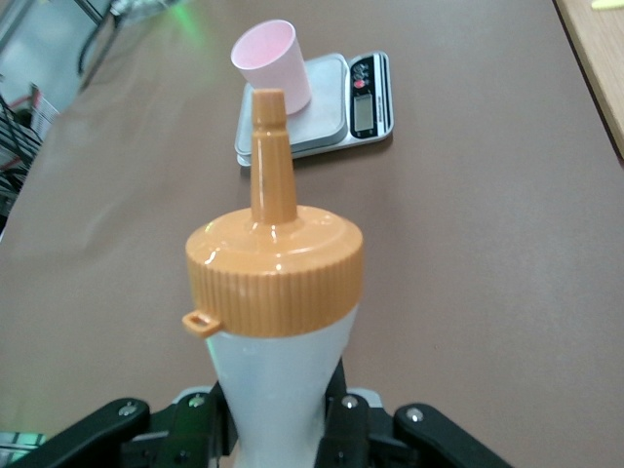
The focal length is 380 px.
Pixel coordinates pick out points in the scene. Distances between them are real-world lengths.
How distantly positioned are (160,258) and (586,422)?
1.523ft

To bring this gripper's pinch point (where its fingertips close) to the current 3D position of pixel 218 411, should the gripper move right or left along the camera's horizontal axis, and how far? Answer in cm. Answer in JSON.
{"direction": "left", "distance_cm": 1.9}

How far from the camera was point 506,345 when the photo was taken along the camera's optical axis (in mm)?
308

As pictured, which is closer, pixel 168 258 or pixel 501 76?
pixel 501 76

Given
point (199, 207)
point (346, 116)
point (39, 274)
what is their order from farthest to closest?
point (39, 274), point (199, 207), point (346, 116)

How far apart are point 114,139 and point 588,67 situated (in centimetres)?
68.8

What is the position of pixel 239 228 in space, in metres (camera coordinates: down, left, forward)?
(-0.002, 0.020, 0.103)

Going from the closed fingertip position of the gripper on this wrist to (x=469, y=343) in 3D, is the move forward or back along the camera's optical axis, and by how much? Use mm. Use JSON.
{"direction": "forward", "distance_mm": 154}

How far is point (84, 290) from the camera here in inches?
20.18

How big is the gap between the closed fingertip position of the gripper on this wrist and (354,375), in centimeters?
19.3

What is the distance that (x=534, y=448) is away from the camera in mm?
271

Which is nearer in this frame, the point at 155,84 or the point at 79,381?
the point at 79,381

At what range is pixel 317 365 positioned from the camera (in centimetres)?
10.2

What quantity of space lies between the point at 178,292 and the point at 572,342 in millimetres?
400

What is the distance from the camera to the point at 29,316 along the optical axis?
0.527 m

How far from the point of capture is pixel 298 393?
0.105m

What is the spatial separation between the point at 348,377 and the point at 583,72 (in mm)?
402

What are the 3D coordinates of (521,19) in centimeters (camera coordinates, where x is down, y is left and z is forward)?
(-26.7, -25.5, 46.1)

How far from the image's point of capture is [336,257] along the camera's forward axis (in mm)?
92

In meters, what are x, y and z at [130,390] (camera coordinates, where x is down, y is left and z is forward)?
(0.172, 0.204, 0.415)

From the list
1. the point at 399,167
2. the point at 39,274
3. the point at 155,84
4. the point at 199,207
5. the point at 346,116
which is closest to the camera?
the point at 399,167

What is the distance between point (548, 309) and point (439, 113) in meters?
0.246

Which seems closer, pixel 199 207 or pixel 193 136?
pixel 199 207

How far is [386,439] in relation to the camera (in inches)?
4.15

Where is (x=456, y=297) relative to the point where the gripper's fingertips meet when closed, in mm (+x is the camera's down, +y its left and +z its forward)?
(-4, -139, 174)

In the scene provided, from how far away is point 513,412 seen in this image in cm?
28.5

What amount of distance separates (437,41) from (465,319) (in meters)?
0.369
